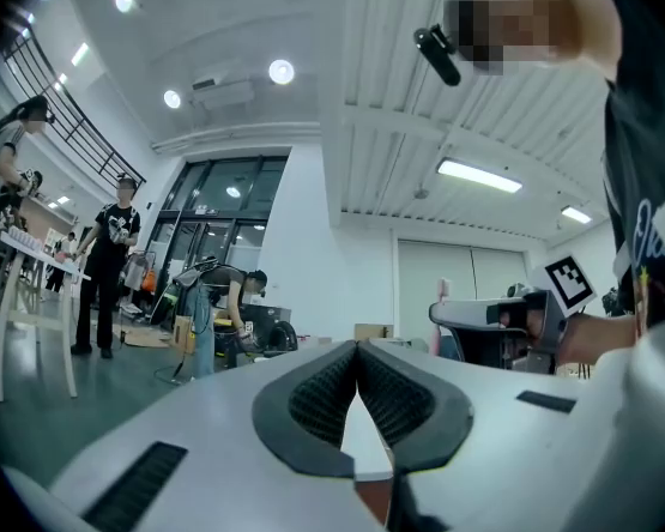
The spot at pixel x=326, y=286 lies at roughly 297.1 cm from the camera.
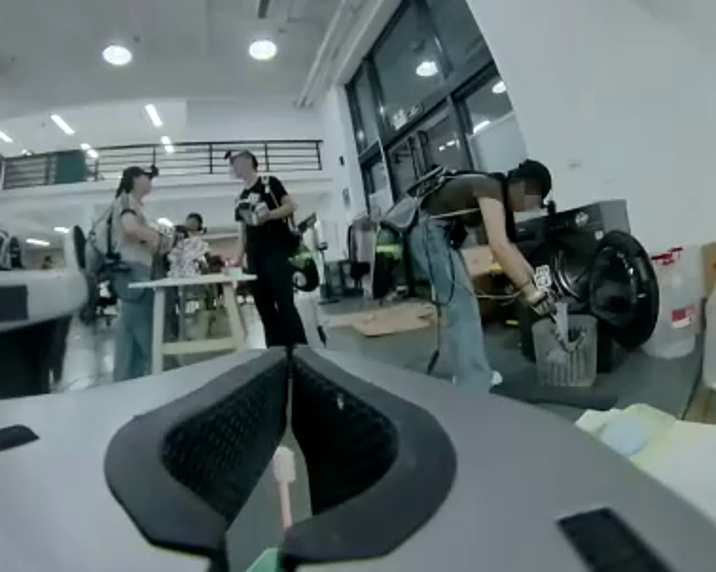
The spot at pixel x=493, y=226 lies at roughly 128.4 cm from the camera.
